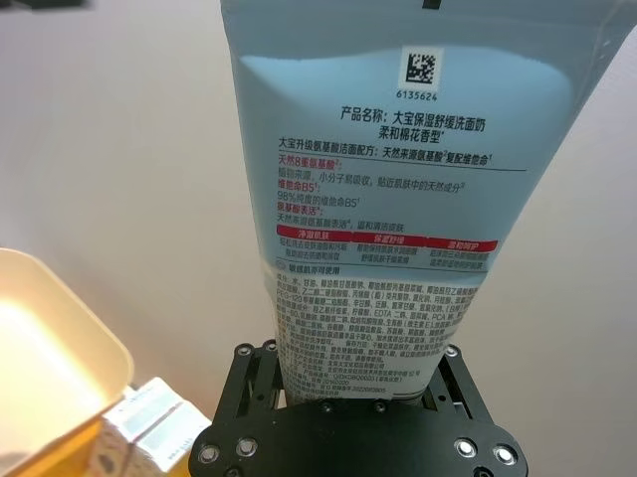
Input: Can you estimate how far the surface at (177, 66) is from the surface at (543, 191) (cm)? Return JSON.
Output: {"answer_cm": 30.6}
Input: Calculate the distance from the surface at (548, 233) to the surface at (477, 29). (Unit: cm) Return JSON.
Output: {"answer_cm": 21.5}
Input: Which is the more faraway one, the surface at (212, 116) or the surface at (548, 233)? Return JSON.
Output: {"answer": "surface at (212, 116)"}
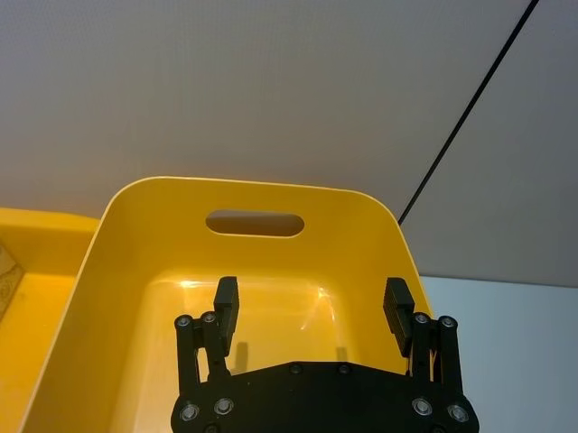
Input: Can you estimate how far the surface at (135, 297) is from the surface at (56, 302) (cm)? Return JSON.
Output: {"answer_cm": 7.0}
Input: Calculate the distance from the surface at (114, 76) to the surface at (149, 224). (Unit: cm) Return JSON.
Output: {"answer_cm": 11.0}
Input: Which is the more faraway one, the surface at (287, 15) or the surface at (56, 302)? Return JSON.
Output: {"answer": "surface at (56, 302)"}
